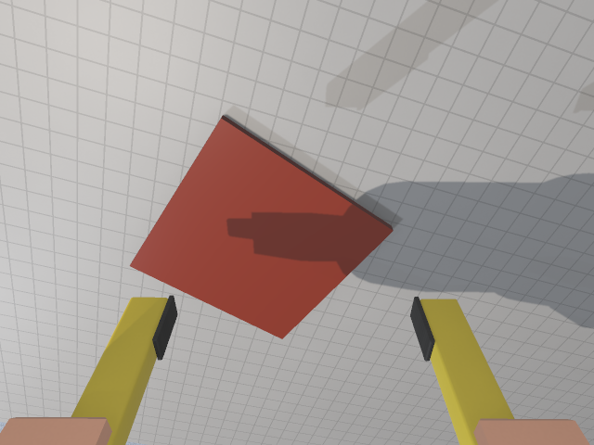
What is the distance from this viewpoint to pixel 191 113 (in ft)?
0.56

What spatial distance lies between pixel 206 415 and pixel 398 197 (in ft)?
0.72

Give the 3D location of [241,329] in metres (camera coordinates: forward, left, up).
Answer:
(0.242, 0.034, -0.066)

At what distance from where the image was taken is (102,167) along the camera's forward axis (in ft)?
0.60

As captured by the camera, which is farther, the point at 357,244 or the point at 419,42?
the point at 357,244

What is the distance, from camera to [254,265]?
0.686ft

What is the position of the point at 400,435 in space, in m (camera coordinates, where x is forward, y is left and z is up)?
(0.306, -0.080, -0.166)

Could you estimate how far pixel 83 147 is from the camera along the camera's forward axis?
0.584 ft

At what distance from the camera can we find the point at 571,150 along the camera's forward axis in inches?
7.01

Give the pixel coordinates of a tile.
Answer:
(257, 233)

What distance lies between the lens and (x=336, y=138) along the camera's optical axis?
0.17 m

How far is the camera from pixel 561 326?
9.46 inches

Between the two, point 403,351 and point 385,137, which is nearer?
point 385,137

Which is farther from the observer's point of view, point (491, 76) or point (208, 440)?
point (208, 440)

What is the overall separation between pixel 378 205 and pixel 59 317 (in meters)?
0.20

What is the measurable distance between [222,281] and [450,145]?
0.13m

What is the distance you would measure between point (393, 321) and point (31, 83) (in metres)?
0.22

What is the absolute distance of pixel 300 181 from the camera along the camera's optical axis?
0.18 meters
